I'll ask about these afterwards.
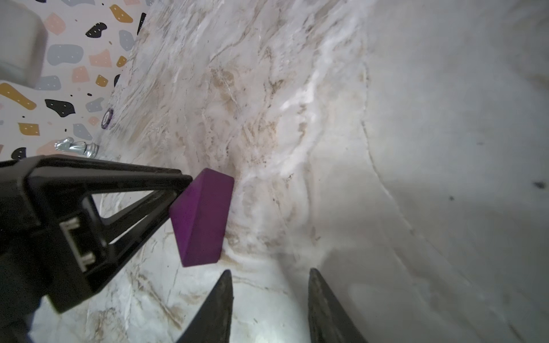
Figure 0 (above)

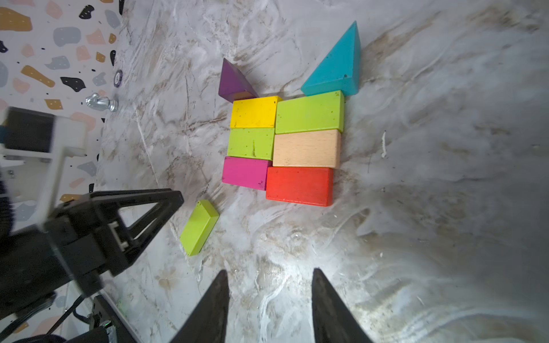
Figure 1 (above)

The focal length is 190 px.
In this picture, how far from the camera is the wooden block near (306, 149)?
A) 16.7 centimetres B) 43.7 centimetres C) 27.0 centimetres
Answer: A)
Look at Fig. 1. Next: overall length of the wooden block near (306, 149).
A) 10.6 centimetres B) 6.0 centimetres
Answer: B)
